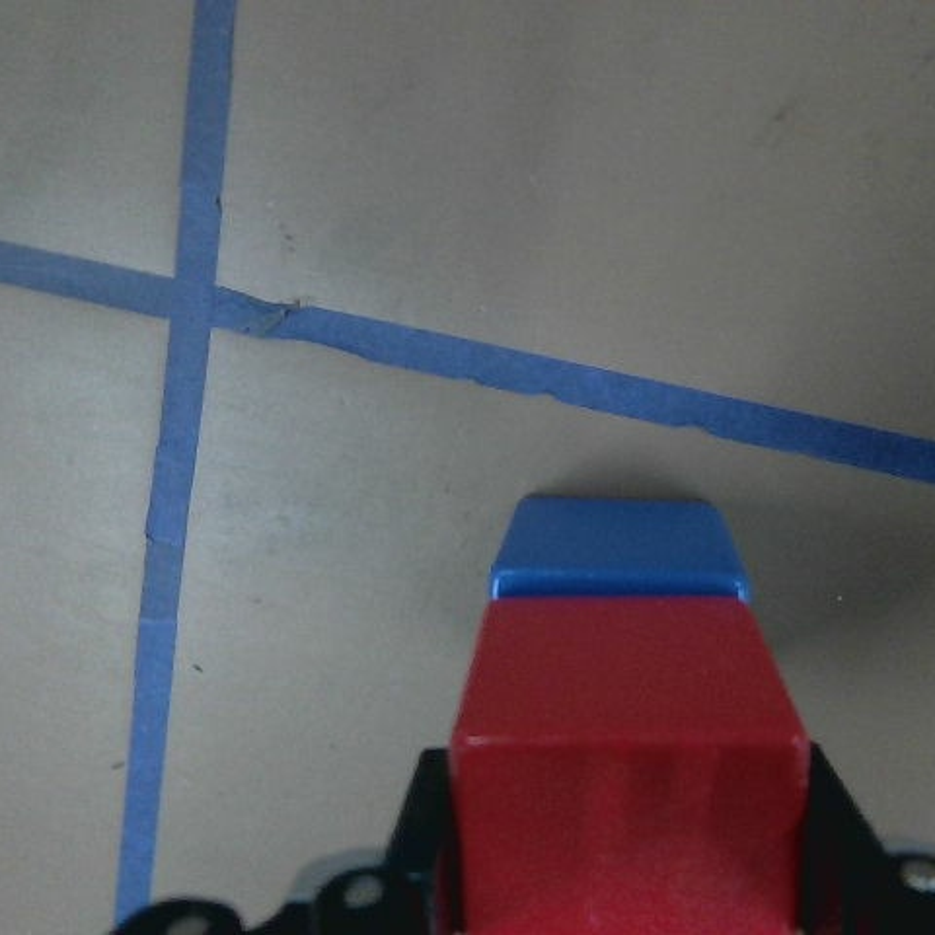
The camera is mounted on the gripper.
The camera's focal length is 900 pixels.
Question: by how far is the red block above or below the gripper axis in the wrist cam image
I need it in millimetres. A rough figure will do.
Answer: up: 20

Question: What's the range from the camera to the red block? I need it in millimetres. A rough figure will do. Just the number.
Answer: 134

